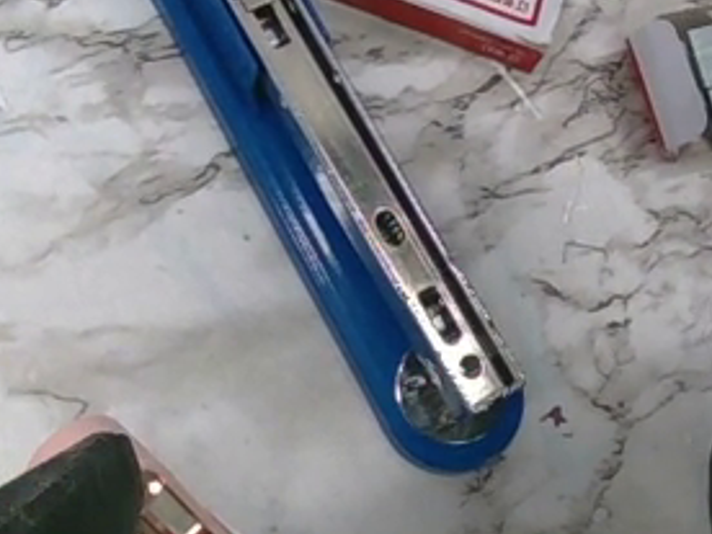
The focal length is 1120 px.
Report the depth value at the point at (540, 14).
29.1cm
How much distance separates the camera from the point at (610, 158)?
30.6cm
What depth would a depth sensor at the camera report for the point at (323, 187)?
26.8cm
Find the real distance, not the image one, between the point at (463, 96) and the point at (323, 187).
5.6cm
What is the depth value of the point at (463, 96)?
30.2cm
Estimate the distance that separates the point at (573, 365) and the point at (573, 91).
7.6cm
